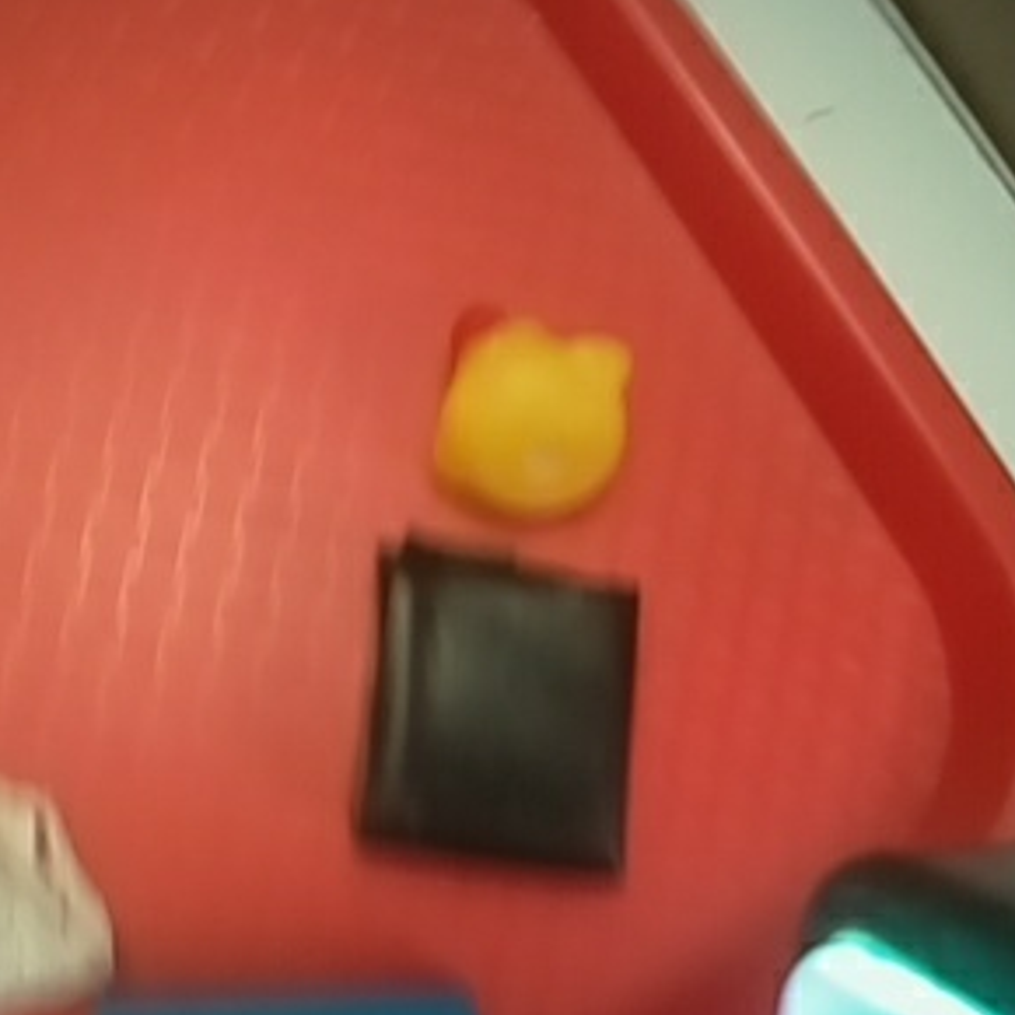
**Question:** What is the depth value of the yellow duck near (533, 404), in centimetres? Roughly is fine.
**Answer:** Approx. 19 cm.

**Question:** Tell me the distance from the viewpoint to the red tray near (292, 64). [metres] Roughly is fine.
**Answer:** Approx. 0.22 m.

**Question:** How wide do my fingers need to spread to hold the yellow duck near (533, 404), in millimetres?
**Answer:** Approx. 31 mm.

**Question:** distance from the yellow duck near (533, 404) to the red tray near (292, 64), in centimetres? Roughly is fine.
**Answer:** Approx. 8 cm.

